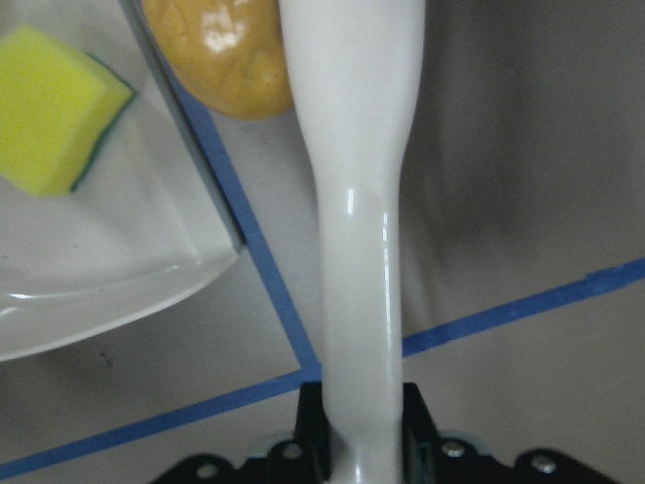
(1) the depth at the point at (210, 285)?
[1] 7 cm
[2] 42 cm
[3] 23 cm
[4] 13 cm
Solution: [3]
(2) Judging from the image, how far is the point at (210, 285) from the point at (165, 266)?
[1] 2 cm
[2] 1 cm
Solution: [1]
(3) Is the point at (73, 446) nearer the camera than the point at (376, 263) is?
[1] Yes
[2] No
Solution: [2]
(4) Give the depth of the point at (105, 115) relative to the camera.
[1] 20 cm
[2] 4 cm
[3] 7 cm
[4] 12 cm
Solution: [1]
